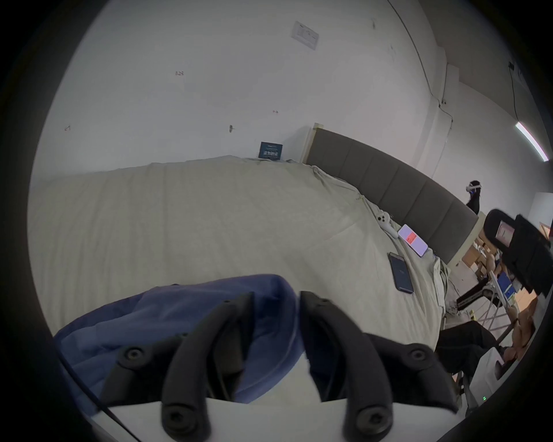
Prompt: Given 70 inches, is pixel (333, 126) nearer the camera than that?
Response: yep

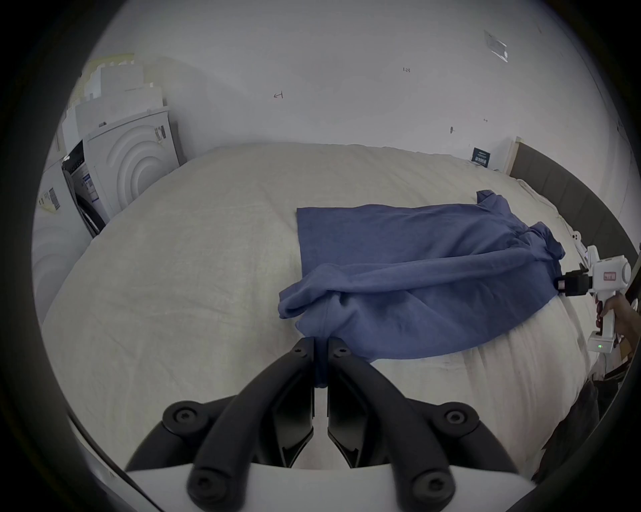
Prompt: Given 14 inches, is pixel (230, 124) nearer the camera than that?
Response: nope

